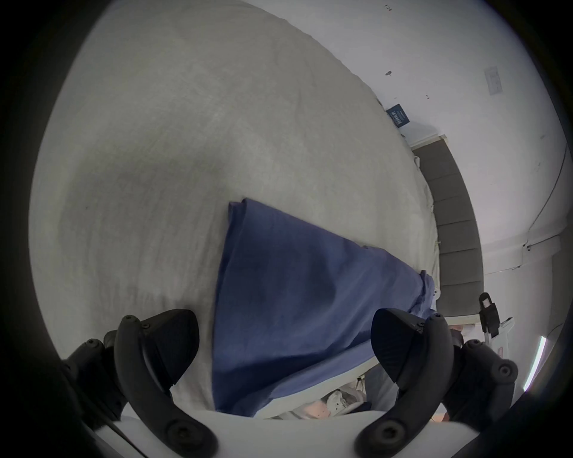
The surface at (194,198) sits 9.2 cm from the camera.
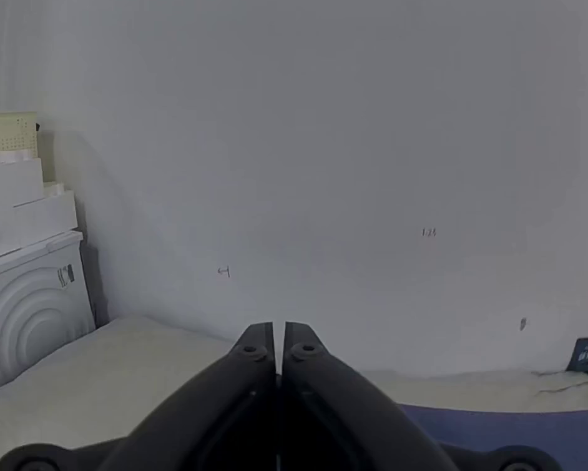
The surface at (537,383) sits 89.2 cm from the camera.
